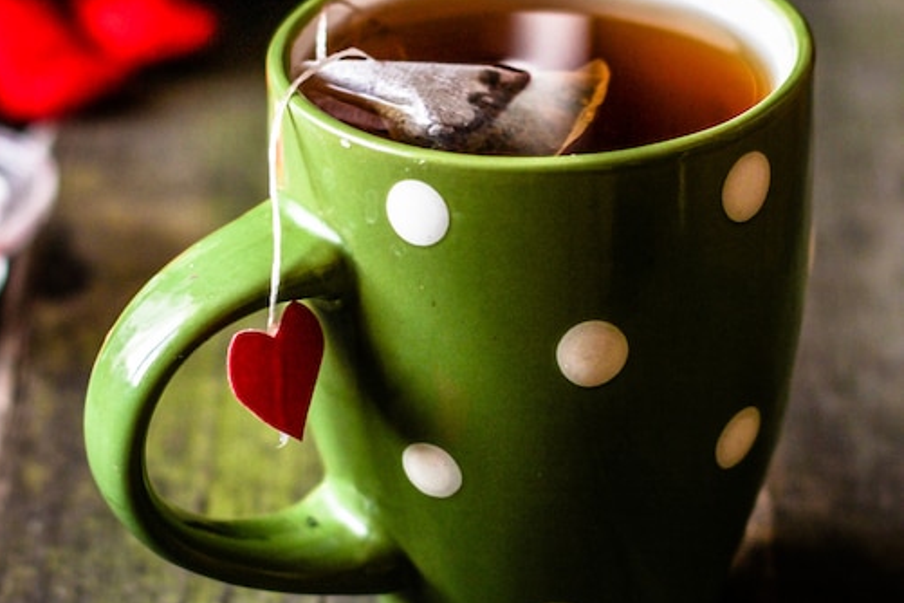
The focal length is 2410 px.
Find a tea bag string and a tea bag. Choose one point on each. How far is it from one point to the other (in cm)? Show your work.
Tea bag string: at (275, 156), depth ~ 37.6 cm
Tea bag: at (464, 102), depth ~ 37.3 cm
Gap in the image plane ~ 3.1 cm
Depth gap = 37.6 - 37.3 = 0.3 cm
Distance = sqrt(gap in the image plane**2 + depth gap**2) = sqrt(3.1**2 + 0.3**2) = 3.1 cm
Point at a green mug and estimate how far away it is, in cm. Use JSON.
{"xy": [507, 349], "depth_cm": 36.3}
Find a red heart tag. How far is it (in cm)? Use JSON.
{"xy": [278, 369], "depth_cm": 37.3}
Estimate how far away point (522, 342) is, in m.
0.362
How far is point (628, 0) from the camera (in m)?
0.413
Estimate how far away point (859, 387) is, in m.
0.483
